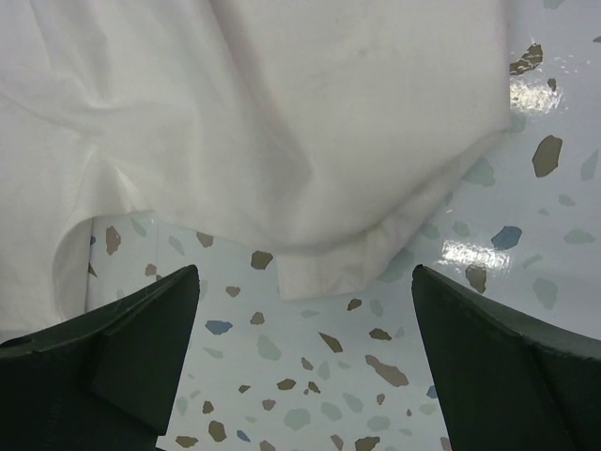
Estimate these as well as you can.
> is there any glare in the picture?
yes, bright reflections on the right
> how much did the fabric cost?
i can't tell what the fabric cost from a photo.
> So is the point near 329,268 left of the fingers, or right of them? Reply in plain English.
Right, I think.
> How far away along the pointing direction is the point near 329,268 from the gripper fingertips? Roughly is fine. Reply in plain English.
Something like 4cm.
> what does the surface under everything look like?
it's a shiny, pale surface with a terrazzo-style pattern of brown, grey and blue chips.
